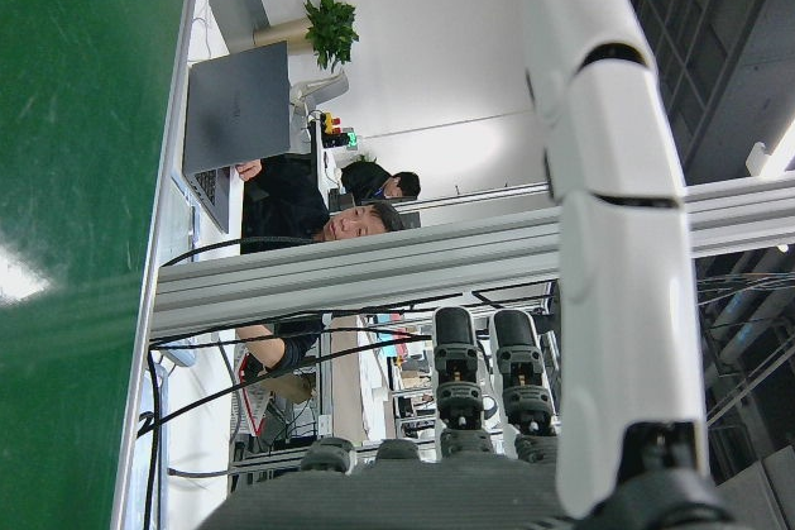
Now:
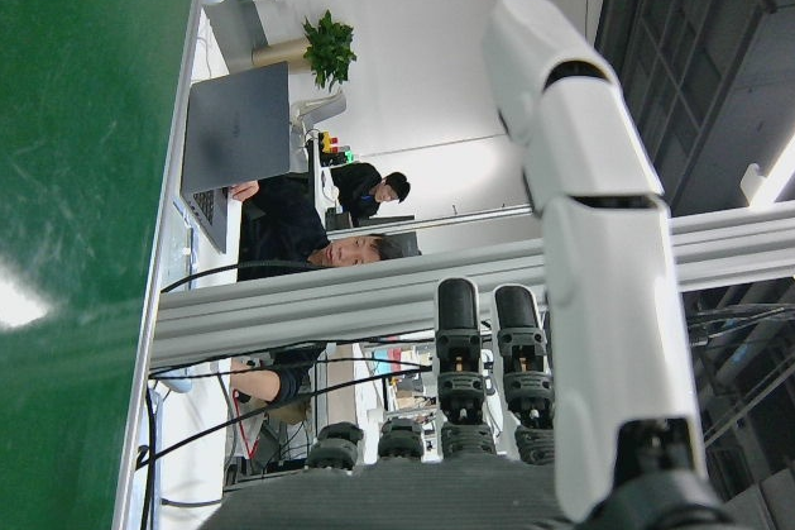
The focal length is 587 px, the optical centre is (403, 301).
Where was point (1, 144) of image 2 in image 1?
[3, 126]
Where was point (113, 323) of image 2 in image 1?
[113, 296]
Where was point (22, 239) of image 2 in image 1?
[23, 217]
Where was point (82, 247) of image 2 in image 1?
[82, 224]
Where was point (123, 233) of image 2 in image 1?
[121, 211]
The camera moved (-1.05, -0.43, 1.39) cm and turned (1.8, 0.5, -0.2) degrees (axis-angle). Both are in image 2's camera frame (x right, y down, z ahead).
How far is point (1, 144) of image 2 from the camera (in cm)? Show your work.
Match in image 1: (3, 126)
Lens distortion: small
Without the rotation = (3, 126) rotated by (-1.8, -0.5, 0.2) degrees = (0, 144)
Shift in x = 0 - 1 = -1 px, too small to triangulate
Estimated depth ≈ 22.6 cm
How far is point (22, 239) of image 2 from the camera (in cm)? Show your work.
Match in image 1: (23, 217)
Lens distortion: small
Without the rotation = (23, 217) rotated by (-1.8, -0.5, 0.2) degrees = (18, 234)
Shift in y = 234 - 239 = -5 px, too small to triangulate
Estimated depth ≈ 23.0 cm
